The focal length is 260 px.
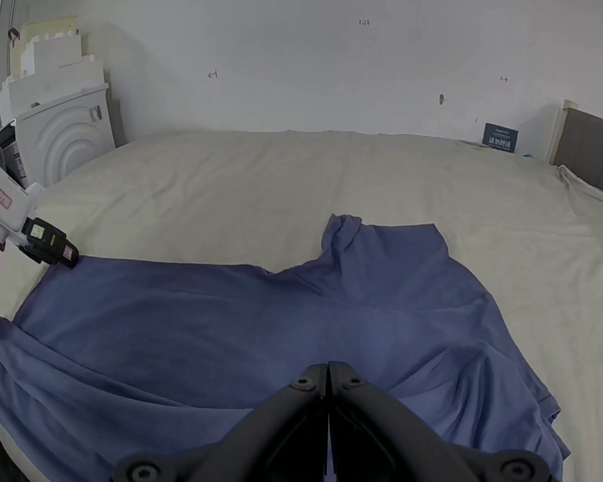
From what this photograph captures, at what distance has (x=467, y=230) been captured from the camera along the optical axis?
365 mm

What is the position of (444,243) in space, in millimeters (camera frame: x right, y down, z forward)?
(197, 2, 329)

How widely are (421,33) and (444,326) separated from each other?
107.9 centimetres

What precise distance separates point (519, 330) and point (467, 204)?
0.290m

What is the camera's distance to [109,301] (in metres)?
0.271

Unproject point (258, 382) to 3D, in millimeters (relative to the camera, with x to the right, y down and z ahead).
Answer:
(-39, 119, 201)

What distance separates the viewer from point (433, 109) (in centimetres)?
90.4

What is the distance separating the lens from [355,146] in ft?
2.474

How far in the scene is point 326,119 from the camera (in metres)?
1.026

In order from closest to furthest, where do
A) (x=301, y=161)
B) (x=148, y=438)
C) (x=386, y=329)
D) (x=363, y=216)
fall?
1. (x=148, y=438)
2. (x=386, y=329)
3. (x=363, y=216)
4. (x=301, y=161)

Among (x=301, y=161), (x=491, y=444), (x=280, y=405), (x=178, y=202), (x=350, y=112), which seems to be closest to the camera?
(x=280, y=405)

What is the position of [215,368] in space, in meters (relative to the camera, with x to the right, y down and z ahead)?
(-0.079, 0.112, 0.210)

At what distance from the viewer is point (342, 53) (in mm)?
862

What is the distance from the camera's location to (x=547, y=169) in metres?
0.670

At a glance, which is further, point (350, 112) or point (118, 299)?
point (350, 112)

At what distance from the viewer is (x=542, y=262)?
0.292 m

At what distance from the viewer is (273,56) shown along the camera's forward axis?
36.02 inches

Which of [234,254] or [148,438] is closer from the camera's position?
[148,438]

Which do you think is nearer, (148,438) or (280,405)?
(280,405)

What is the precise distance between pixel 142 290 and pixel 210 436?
0.656 ft

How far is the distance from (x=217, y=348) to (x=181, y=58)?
4.236 feet

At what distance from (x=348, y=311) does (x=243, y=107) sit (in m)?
1.085

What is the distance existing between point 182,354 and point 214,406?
61 mm
